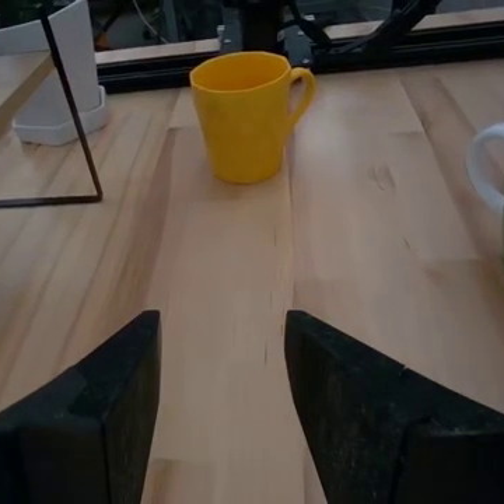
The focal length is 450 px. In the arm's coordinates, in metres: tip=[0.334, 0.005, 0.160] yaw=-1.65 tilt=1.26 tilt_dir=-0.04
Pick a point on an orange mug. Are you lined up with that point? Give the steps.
Orange mug: pixel (247, 112)
Going straight down, the gripper lands: below the image
Gap right in the image ≈ 0.030 m
Gap up in the image ≈ 0.299 m
Image right, in the arm's axes = (cos(yaw), sin(yaw)) = (cos(-1.65), sin(-1.65)) = (-0.079, -0.997)
Image up, in the arm's axes = (-sin(yaw), cos(yaw)) = (0.997, -0.079)
Move = gap right × image right + gap up × image up = 0.030 × (-0.079, -0.997) + 0.299 × (0.997, -0.079) = (0.296, -0.054) m
Goal = tip + move = (0.334, 0.005) + (0.296, -0.054) = (0.630, -0.049) m
Distance to move = √(0.296² + (-0.054)²) = 0.301 m
Lined up (within 0.02 m)? 0.301 ≥ 0.02, so no
